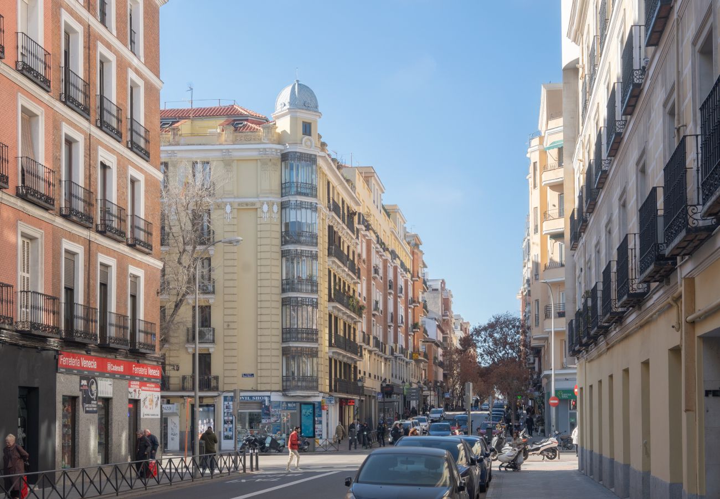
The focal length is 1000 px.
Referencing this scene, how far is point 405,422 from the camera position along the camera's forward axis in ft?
198

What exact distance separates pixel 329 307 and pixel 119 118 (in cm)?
3507

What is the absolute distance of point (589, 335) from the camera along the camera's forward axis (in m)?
25.4

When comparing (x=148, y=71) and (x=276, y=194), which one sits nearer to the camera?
(x=148, y=71)

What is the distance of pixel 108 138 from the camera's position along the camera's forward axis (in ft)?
103

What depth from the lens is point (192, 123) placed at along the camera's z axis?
2507 inches

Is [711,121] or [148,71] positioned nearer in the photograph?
[711,121]

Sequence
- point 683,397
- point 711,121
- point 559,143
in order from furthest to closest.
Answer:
point 559,143, point 683,397, point 711,121

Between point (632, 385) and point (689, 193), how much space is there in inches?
334

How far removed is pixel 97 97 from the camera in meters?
30.8

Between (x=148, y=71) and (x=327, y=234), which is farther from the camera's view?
(x=327, y=234)

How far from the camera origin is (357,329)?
7831 centimetres

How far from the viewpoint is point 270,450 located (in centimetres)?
5419

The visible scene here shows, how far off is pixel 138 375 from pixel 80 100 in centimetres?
963

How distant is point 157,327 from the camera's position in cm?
3559

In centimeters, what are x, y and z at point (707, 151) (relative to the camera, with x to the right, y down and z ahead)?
(380, -107, 1089)

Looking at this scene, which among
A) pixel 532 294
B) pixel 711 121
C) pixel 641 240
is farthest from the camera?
pixel 532 294

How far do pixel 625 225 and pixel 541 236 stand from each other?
43.0 metres

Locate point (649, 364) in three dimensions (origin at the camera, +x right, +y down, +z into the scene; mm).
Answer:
(5254, 2082, 18062)

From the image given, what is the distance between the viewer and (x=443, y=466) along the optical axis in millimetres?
15508

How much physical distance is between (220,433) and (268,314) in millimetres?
7550

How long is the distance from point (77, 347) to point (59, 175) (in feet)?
16.3

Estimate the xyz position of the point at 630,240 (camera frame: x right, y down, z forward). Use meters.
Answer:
(5.28, -0.17, 19.44)
